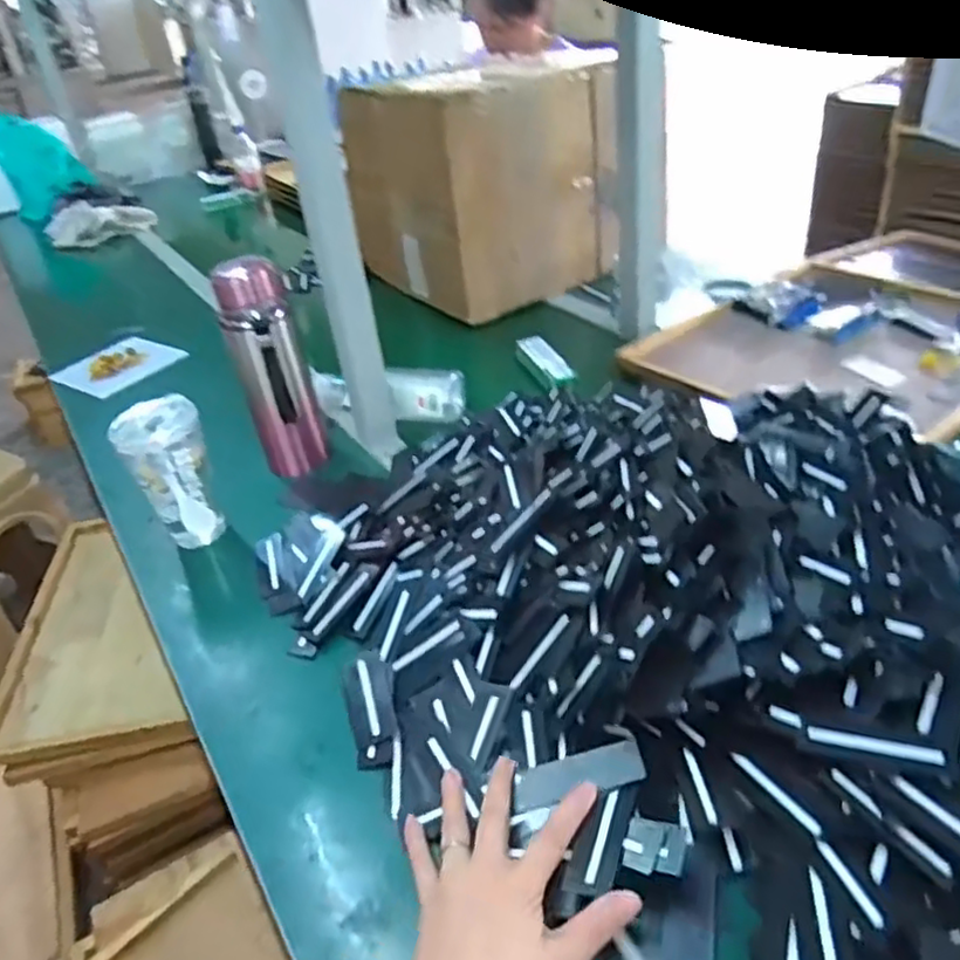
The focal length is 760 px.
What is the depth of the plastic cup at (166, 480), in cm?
81.1
